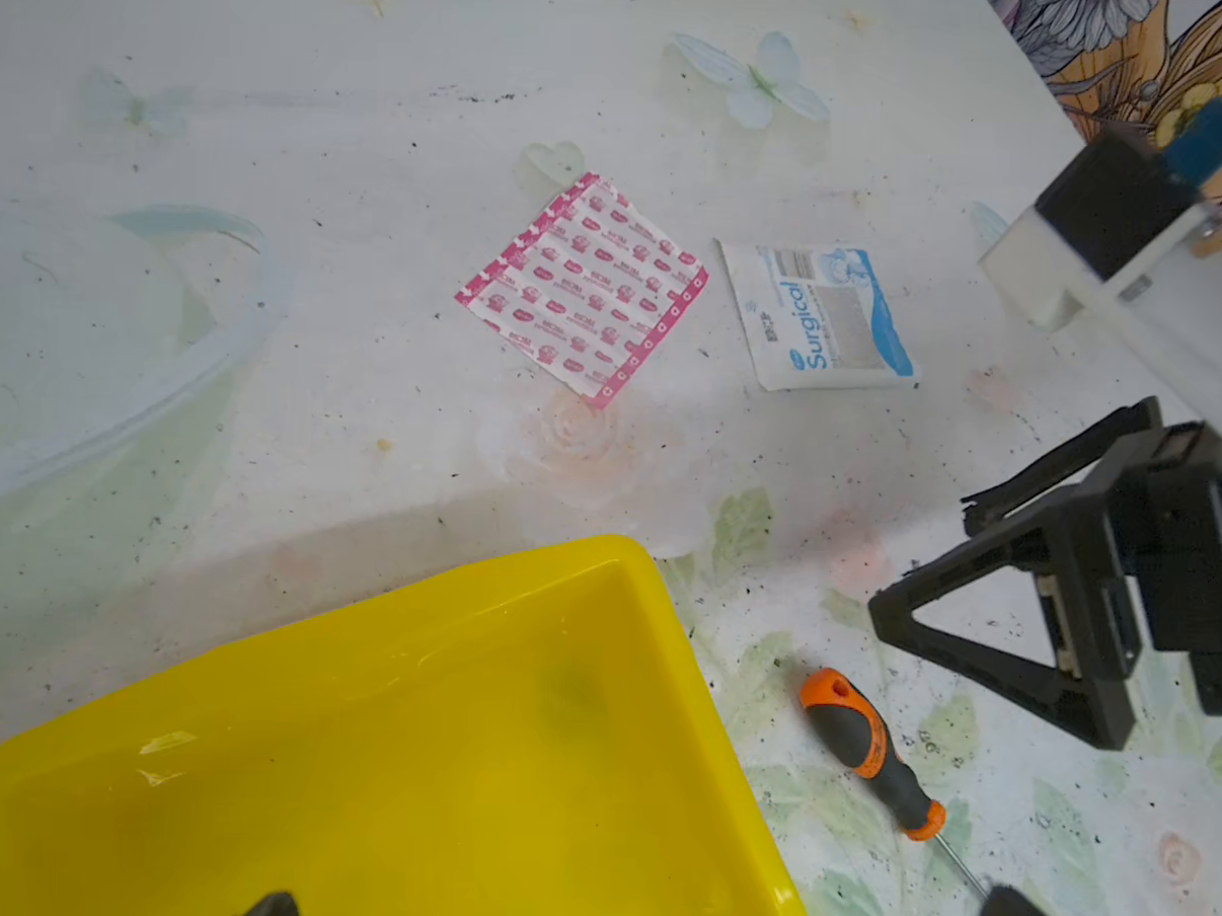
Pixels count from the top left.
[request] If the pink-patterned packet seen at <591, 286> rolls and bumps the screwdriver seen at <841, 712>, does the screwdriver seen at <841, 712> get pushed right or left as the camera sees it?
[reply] Right
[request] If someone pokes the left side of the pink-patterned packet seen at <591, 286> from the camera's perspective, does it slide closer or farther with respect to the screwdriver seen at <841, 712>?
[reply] Closer
